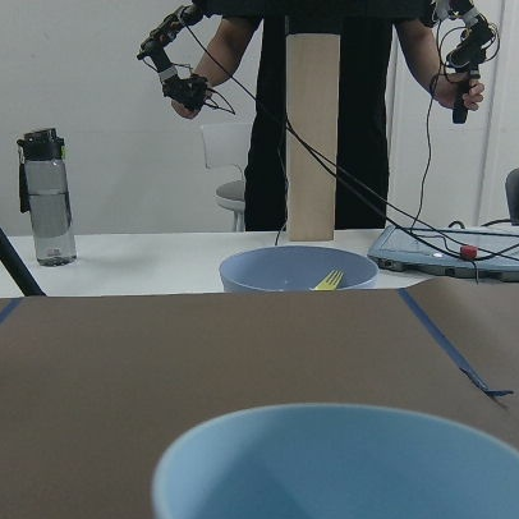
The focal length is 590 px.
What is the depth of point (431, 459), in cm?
16.0
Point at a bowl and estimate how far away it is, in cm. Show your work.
Position in the image: (286, 267)
Edges: (220, 269), (376, 266)
Size in pixels = √((376 - 220)² + (269 - 266)²) = 156 px
Real size ≈ 19.5 cm
Depth = focal length · real size / size in pixels = 590 · 19.5 / 156 = 73.8 cm
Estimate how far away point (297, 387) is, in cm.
43.9
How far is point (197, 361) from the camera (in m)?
0.480
